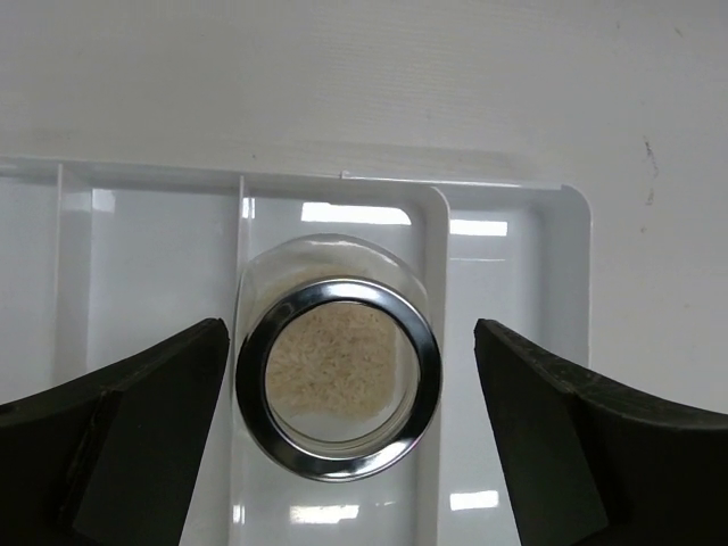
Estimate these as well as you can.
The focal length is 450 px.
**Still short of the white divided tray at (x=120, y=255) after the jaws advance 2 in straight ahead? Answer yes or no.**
yes

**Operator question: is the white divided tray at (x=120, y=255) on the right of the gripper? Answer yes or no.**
no

